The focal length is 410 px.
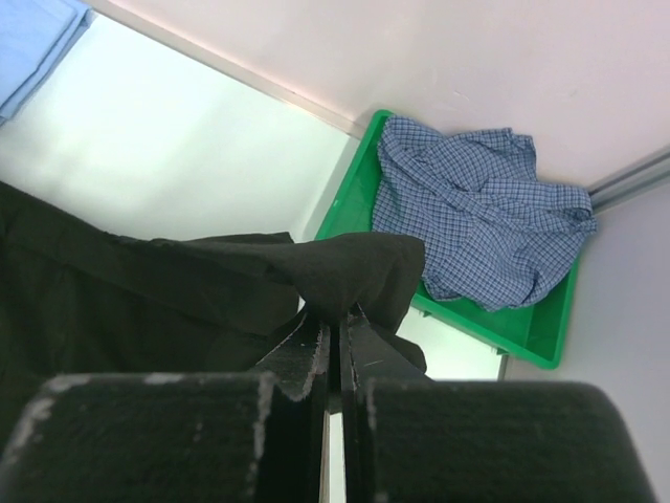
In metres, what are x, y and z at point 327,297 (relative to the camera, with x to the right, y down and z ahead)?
(-0.004, 0.012, 0.120)

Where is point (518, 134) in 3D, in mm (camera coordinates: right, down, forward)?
(251, -168, 571)

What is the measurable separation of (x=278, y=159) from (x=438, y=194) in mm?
232

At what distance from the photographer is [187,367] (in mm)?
478

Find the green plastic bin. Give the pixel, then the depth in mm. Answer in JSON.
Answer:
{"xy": [534, 340], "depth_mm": 595}

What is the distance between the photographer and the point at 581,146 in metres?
0.550

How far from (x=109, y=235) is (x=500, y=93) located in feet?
1.691

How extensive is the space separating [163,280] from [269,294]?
0.128m

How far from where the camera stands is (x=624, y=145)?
20.62 inches

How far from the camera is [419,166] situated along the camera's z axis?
0.586 m

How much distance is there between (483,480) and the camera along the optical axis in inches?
1.16

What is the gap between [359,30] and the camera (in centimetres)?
50.5

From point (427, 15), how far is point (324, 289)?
0.450 metres

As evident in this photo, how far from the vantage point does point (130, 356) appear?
0.460 metres

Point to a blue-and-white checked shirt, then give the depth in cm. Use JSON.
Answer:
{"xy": [476, 210], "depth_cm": 57.8}

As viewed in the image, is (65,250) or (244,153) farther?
(244,153)

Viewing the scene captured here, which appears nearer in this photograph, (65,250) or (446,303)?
(65,250)

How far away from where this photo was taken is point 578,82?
0.469 m
